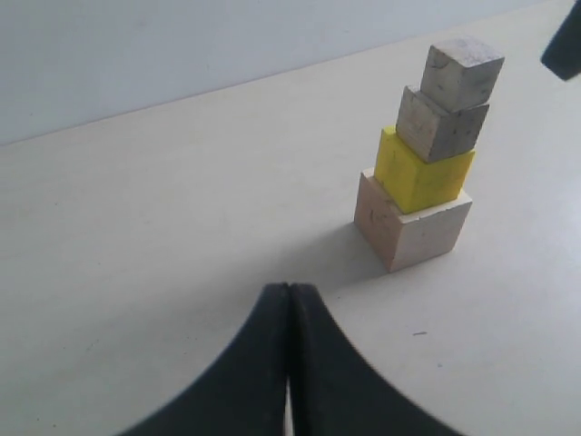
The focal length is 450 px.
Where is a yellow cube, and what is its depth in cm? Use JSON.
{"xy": [418, 185], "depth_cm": 39.9}
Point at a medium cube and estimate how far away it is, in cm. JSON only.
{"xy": [437, 133], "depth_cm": 35.9}
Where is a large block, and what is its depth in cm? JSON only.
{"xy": [404, 241], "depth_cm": 43.7}
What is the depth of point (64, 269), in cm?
47.9
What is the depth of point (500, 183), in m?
0.565
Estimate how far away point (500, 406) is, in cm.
37.9
